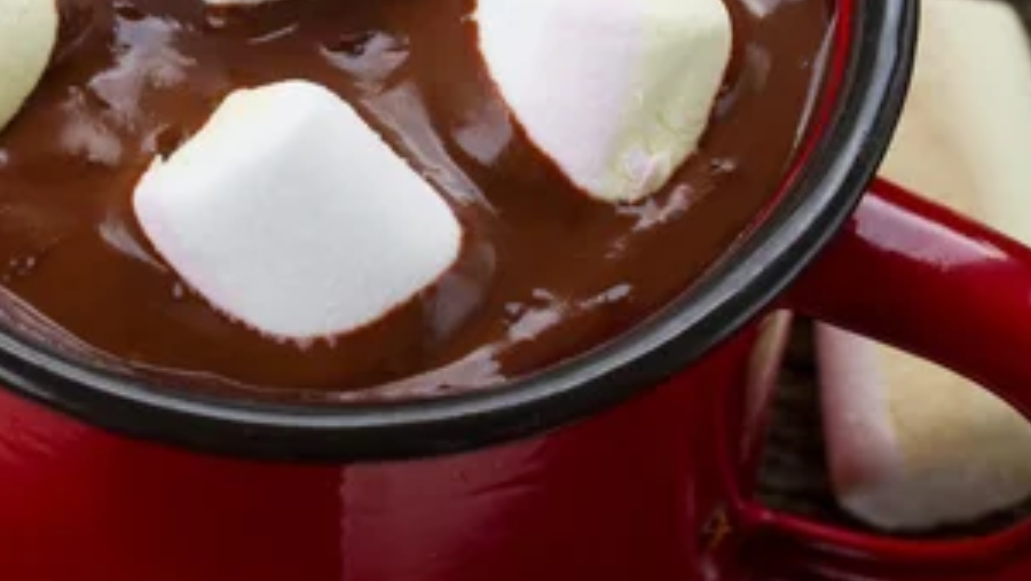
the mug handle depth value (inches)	12.0
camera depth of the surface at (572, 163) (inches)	11.7
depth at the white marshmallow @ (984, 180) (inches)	14.3
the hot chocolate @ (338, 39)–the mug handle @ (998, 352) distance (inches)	2.0
